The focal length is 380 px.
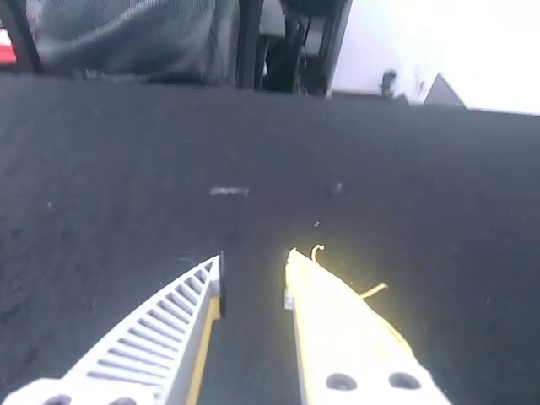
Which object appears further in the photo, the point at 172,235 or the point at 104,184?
the point at 104,184

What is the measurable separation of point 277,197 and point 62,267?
0.175 m

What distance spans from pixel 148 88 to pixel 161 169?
0.482 ft

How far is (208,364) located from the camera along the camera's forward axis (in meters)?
0.230

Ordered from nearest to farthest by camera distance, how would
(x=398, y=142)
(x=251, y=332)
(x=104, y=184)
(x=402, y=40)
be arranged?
(x=251, y=332)
(x=104, y=184)
(x=398, y=142)
(x=402, y=40)

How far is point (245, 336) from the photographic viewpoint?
245 mm

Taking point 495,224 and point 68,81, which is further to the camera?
point 68,81

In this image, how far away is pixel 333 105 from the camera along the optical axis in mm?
468

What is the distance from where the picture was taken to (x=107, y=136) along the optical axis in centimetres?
37.3

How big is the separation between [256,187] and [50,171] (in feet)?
0.582

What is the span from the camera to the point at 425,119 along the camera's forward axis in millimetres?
469

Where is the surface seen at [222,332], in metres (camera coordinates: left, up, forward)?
(0.024, -0.086, 0.245)

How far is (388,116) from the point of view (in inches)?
18.34

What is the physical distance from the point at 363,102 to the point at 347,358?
444 millimetres

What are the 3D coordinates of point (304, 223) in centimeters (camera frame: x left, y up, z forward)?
(-3.7, -2.2, 32.2)

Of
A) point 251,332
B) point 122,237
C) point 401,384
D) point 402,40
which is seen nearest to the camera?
point 401,384

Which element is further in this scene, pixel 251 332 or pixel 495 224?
pixel 495 224

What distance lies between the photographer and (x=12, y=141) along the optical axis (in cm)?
35.3

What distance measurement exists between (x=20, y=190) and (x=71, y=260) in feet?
0.293

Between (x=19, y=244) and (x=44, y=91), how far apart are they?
217 mm

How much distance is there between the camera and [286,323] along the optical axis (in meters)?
0.255

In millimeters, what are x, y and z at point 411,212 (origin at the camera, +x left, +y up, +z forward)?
(-137, -14, 349)

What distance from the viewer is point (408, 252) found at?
1.029 feet
